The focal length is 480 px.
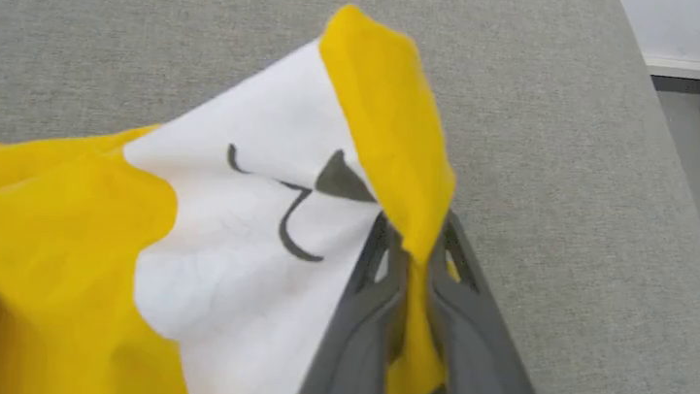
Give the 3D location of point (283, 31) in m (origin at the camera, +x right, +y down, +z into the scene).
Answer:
(-0.033, -0.082, 0.239)

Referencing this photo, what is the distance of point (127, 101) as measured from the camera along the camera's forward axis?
0.213m

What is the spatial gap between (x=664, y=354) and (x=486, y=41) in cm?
18.5

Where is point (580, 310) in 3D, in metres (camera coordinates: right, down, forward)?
(0.105, 0.052, 0.211)

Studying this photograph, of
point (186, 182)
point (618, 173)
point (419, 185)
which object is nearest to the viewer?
point (419, 185)

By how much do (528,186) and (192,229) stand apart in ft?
0.524

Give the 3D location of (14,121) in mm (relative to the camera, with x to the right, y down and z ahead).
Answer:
(-132, -30, 203)

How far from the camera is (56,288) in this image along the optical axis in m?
0.140

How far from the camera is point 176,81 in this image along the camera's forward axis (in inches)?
8.64

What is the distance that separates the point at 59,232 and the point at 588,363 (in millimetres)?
203

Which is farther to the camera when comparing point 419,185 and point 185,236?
point 185,236

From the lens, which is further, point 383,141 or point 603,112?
point 603,112

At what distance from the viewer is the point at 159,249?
136 mm

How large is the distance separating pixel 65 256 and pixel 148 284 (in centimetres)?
2.5

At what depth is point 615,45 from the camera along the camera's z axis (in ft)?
0.952

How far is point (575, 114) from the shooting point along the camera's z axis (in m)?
0.253

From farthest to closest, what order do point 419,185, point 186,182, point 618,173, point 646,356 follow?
1. point 618,173
2. point 646,356
3. point 186,182
4. point 419,185

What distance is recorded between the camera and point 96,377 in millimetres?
137

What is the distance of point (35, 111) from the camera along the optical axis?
0.675ft

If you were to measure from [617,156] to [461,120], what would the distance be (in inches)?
3.75

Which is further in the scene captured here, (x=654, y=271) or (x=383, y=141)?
(x=654, y=271)

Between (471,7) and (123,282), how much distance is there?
9.01 inches

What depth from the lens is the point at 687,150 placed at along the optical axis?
66.8 cm
